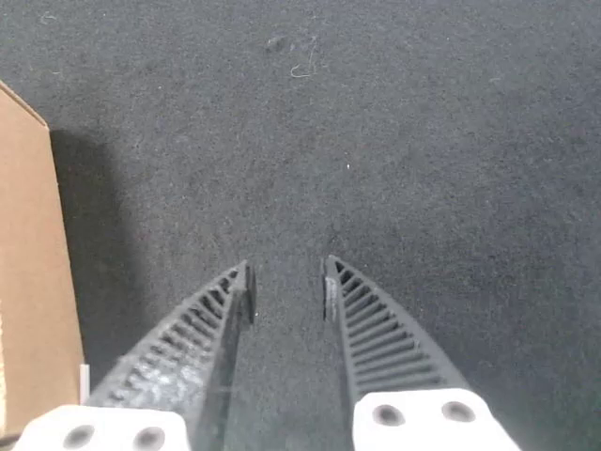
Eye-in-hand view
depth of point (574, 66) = 22 cm
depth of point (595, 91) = 22 cm
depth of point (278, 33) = 24 cm
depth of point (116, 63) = 25 cm
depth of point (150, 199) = 22 cm
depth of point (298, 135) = 22 cm
